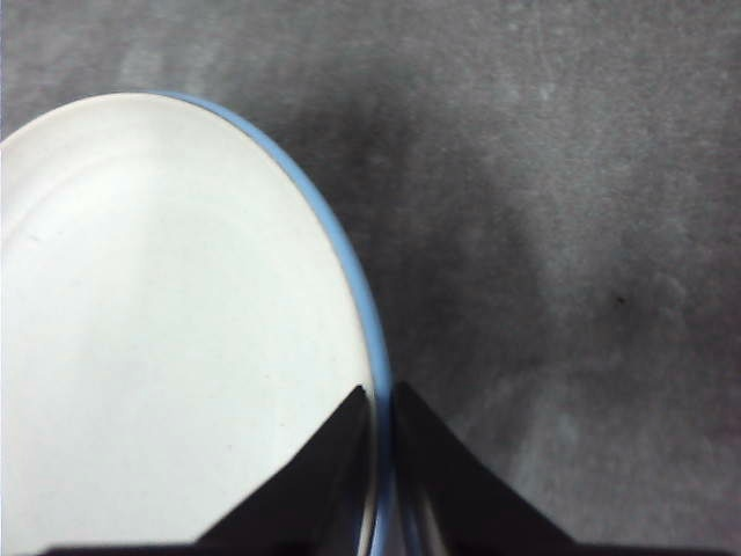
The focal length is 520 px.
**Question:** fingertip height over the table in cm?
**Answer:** 6.5 centimeters

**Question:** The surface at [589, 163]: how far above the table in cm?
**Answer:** 0.0 centimeters

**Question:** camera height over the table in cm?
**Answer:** 18.0 centimeters

